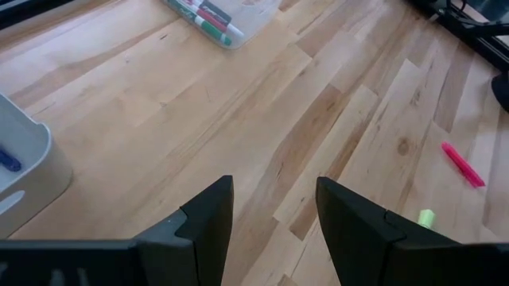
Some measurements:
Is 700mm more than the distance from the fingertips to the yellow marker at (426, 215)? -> yes
